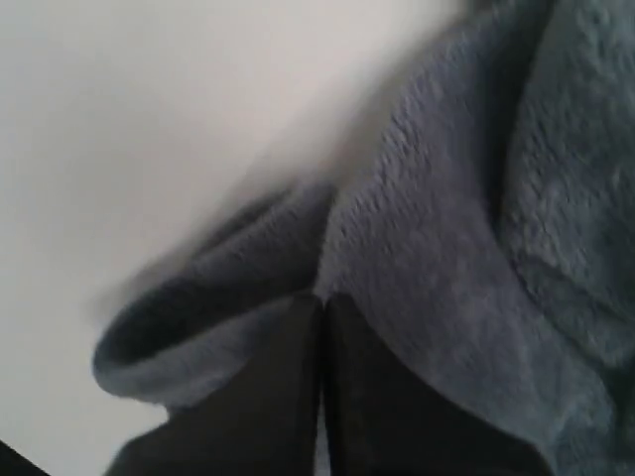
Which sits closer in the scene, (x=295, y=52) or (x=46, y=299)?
(x=295, y=52)

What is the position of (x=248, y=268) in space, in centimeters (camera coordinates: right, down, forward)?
(-2.5, 1.8, 17.7)

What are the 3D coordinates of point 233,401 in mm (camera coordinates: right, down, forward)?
(-12, 26, 69)

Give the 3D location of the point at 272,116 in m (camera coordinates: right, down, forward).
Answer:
(-0.018, -0.041, 0.200)

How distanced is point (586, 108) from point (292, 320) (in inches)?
3.70

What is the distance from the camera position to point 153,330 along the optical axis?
0.662ft

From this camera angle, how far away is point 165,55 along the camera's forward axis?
20.0cm

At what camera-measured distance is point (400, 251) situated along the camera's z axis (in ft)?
0.466

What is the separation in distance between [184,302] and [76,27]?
12.2 centimetres

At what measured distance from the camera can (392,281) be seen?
0.140 m

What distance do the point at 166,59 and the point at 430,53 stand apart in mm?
105

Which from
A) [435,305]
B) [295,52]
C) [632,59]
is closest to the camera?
[632,59]

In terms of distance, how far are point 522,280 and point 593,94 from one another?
0.074 m

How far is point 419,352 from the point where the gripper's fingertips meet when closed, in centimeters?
3.6

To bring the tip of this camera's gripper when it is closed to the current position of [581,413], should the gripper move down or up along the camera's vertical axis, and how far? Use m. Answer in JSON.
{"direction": "down", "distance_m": 0.037}

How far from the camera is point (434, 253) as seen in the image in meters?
0.146

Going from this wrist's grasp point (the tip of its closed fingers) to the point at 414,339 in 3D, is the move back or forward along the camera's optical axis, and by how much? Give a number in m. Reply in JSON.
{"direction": "forward", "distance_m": 0.021}

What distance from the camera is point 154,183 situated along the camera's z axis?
0.215 meters

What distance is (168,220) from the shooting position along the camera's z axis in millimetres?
219

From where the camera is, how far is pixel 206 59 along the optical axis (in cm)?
19.8

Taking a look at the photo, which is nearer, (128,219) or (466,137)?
(466,137)

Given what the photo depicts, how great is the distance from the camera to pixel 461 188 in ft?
0.515

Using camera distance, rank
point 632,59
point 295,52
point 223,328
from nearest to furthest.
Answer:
point 632,59, point 223,328, point 295,52

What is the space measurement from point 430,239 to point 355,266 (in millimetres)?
24

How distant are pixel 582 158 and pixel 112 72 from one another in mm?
179

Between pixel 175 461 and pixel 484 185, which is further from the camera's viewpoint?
pixel 484 185

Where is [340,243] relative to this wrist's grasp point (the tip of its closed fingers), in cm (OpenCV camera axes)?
(0.5, -2.6, 2.3)
